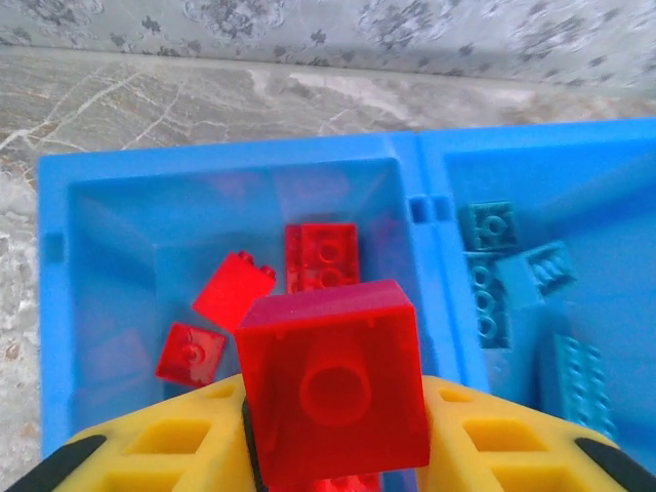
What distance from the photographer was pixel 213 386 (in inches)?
3.20

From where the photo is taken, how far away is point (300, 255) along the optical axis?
0.25 meters

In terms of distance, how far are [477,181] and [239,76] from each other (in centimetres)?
18.7

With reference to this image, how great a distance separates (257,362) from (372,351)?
0.02 m

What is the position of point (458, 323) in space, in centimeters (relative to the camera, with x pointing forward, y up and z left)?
(16.2, -3.1, -5.1)

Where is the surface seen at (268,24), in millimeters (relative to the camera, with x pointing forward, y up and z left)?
(277, 154, 45)

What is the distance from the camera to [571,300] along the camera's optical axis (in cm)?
28.1

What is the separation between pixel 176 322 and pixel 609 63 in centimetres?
39.0

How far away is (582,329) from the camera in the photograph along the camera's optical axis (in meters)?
0.27

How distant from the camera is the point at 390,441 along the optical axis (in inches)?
2.89

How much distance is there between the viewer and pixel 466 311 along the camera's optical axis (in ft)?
0.54

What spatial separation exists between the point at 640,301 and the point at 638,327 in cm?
1.6

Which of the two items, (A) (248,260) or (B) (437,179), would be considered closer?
(B) (437,179)

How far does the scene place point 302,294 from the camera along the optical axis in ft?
0.29

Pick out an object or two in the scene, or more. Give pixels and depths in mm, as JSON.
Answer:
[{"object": "glossy red brick", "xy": [333, 374], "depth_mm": 72}]

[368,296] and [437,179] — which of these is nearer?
[368,296]

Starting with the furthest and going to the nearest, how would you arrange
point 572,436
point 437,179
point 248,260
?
point 248,260 > point 437,179 > point 572,436

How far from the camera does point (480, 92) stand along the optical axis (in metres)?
0.33
